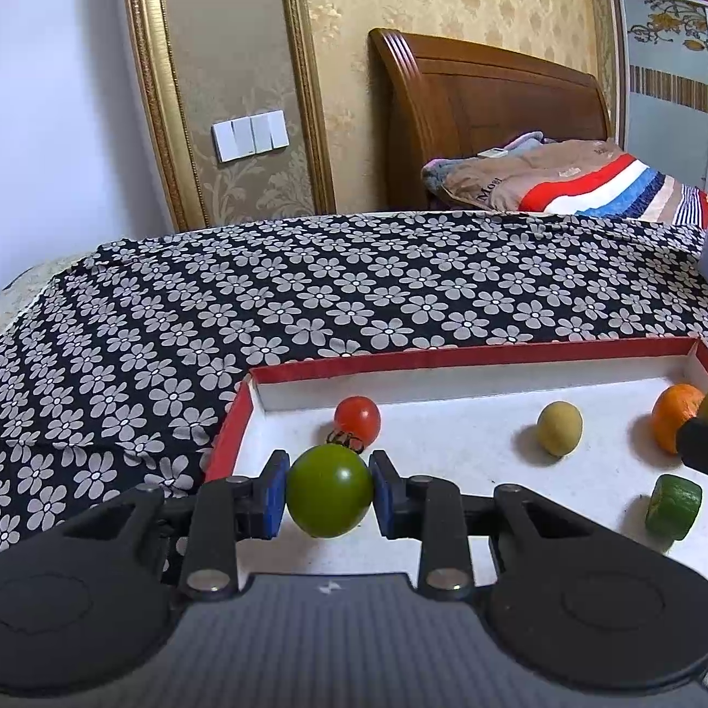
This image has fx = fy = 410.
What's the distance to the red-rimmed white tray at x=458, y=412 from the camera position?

230 millimeters

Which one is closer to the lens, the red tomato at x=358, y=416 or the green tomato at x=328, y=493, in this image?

the green tomato

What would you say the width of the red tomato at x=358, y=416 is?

26 millimeters

